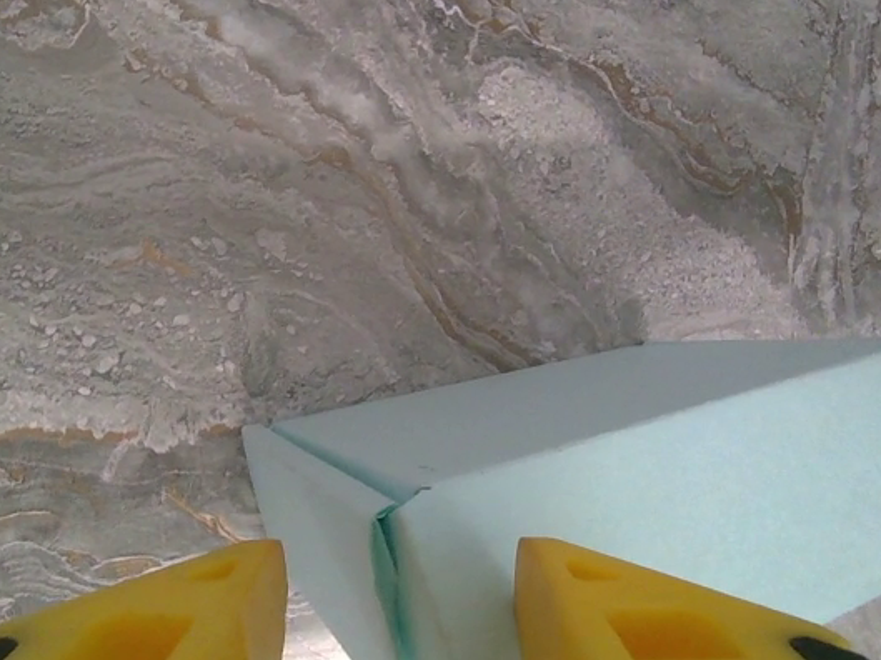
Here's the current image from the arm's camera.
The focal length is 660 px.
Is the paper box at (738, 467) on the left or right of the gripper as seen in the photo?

Right

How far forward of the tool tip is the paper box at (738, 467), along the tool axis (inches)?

Approximately 1.3 inches

